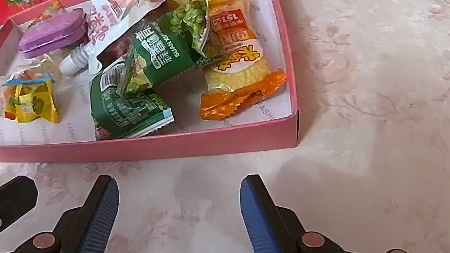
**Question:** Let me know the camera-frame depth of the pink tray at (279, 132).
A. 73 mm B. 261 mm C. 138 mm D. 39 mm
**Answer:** C

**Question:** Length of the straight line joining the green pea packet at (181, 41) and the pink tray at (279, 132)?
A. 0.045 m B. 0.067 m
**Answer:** B

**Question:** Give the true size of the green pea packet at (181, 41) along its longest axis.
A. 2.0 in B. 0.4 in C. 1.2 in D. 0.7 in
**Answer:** A

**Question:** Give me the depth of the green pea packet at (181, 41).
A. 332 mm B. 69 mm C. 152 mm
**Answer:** C

